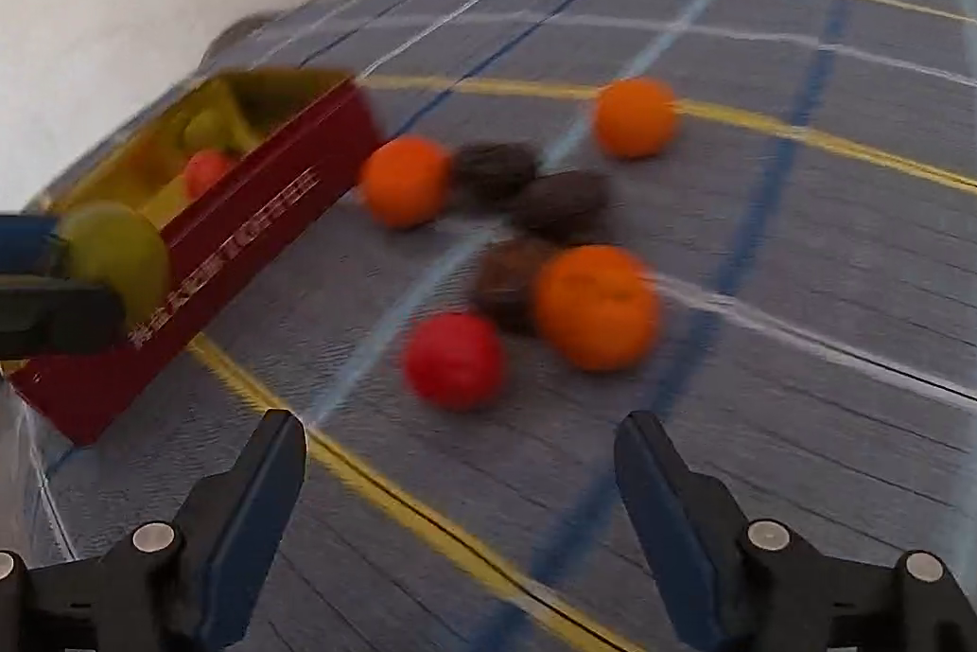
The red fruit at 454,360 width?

Somewhere near 3.2 centimetres.

